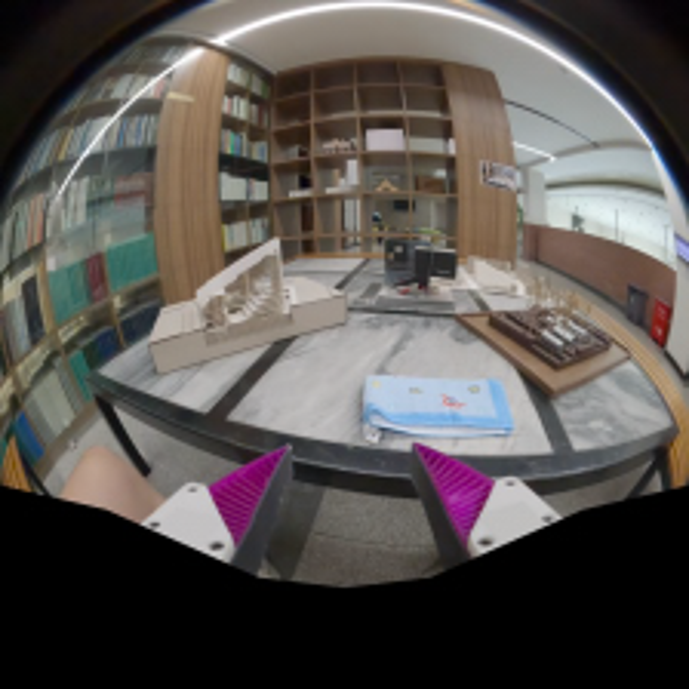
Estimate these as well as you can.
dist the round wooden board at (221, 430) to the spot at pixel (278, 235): No round wooden board visible
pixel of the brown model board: (555, 333)
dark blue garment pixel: Not in the image
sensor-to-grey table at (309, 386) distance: 50.1 centimeters
